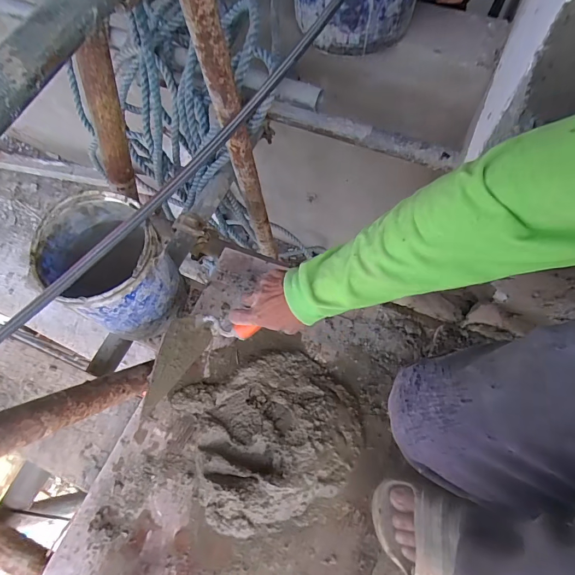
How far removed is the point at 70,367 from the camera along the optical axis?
25.38 inches

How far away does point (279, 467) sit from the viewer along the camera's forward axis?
1.815 ft

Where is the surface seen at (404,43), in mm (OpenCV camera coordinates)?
(244, -509, 775)

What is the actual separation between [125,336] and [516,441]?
1.903 ft

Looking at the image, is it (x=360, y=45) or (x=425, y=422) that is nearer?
(x=425, y=422)

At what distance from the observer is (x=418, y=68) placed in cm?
83.1

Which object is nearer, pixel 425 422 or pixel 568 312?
pixel 425 422

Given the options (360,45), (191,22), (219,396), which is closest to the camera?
(191,22)

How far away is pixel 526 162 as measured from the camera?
275 mm

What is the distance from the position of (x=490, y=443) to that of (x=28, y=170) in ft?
7.290

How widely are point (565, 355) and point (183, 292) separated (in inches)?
21.95

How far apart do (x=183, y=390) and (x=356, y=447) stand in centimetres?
28.9

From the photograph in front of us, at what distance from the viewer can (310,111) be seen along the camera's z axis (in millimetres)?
778

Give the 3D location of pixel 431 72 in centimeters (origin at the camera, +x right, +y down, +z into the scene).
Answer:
(32.7, -48.8, 84.4)

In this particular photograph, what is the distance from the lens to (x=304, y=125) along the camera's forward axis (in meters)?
0.832

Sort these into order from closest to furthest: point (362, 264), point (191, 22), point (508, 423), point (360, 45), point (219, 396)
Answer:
point (508, 423)
point (362, 264)
point (191, 22)
point (219, 396)
point (360, 45)

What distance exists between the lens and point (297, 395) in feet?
1.985

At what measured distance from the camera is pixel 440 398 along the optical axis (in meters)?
0.344

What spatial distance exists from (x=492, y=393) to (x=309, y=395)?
1.023ft

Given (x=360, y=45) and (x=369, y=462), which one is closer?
(x=369, y=462)

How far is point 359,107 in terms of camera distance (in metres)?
0.954

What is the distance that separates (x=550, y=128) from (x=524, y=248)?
9.1cm

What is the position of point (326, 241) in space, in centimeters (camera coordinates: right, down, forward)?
(17.1, -20.2, 164.7)
